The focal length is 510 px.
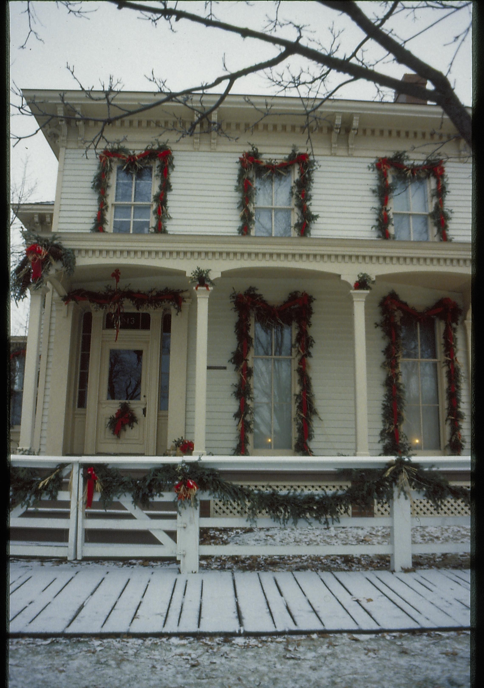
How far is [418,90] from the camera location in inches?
99.1

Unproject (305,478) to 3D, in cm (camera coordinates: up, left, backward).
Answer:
(-142, -67, -536)

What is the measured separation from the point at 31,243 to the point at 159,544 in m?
5.13

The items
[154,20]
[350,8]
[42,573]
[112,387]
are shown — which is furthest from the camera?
[112,387]

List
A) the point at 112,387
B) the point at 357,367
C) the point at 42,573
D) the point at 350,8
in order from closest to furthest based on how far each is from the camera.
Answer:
the point at 350,8, the point at 42,573, the point at 357,367, the point at 112,387

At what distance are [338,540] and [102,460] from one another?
322 centimetres

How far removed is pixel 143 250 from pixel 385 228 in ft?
14.4

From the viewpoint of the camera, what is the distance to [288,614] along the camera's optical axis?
11.6 feet

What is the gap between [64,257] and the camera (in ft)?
25.7

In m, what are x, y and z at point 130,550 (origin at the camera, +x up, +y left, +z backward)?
(-1.80, 0.98, -4.44)

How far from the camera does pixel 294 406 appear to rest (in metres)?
9.10

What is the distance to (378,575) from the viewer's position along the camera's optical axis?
4473mm

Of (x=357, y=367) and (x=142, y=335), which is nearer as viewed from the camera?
(x=357, y=367)

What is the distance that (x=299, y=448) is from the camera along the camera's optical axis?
28.9 ft

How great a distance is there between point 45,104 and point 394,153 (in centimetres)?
641

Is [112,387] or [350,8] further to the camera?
[112,387]

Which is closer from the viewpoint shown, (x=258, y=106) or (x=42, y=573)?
(x=42, y=573)

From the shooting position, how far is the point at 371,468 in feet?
15.5

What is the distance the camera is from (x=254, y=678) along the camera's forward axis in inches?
105

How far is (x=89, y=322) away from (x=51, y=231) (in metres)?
1.74

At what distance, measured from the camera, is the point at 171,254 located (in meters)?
8.06

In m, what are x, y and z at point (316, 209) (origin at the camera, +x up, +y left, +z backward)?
(2.48, -1.38, -9.41)

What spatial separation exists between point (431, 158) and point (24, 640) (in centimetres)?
978
